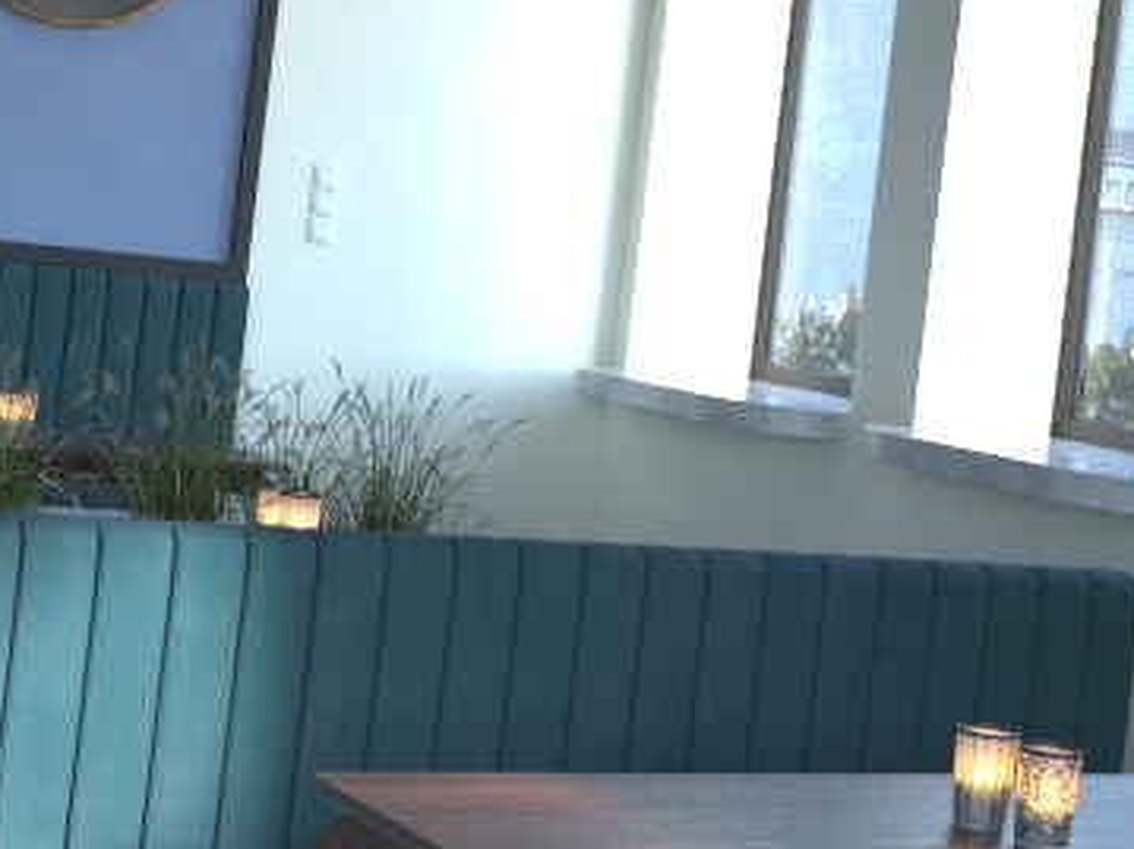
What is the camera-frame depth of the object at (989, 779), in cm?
346.8
